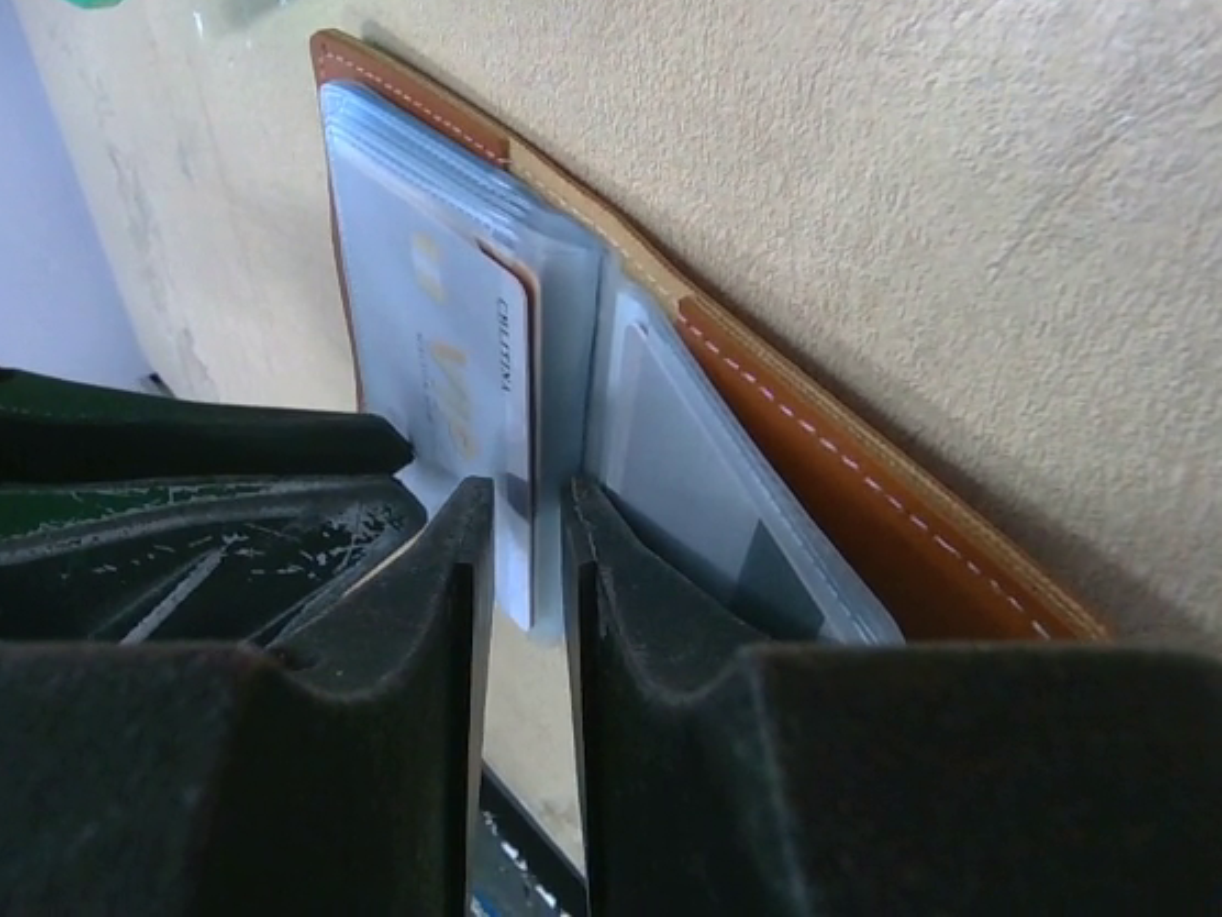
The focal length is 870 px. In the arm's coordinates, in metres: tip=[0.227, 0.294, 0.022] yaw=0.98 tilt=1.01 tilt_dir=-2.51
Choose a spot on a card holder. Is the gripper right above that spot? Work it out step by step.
Card holder: at (946, 575)
Going straight down, the gripper lands at: (526, 492)
Error right in the picture ≈ 0.069 m
Error up in the picture ≈ 0.034 m (measured in the arm's xy plane; from this camera angle, the point appears below the landing spot)
Picture right, in the arm's axes = (cos(yaw), sin(yaw)) = (cos(0.98), sin(0.98)) = (0.557, 0.830)
Picture up, in the arm's axes = (-sin(yaw), cos(yaw)) = (-0.830, 0.557)
Move = error right × picture right + error up × picture up = 0.069 × (0.557, 0.830) + 0.034 × (-0.830, 0.557) = (0.010, 0.076) m
Goal = tip + move = (0.227, 0.294) + (0.010, 0.076) = (0.237, 0.370) m
Length of the move = √(0.010² + 0.076²) = 0.077 m
Lined up (within 0.02 m)? 0.077 ≥ 0.02, so no
